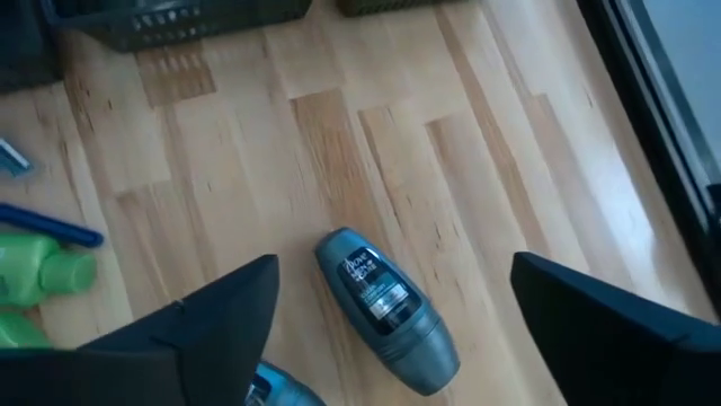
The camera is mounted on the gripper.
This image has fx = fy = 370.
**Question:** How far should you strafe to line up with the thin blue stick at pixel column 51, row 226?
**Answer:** 7.4 inches to the left

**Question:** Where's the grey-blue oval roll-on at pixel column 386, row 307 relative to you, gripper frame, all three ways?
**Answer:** 0.0 inches to the left, 2.8 inches down, 3.0 inches forward

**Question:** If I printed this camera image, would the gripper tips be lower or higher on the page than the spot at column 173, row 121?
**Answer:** Lower

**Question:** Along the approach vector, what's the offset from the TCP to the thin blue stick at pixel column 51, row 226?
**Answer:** Roughly 3.5 inches

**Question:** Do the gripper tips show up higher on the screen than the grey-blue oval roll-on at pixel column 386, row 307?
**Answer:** Yes

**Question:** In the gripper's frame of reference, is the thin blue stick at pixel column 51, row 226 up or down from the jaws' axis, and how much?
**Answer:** 1.1 inches down

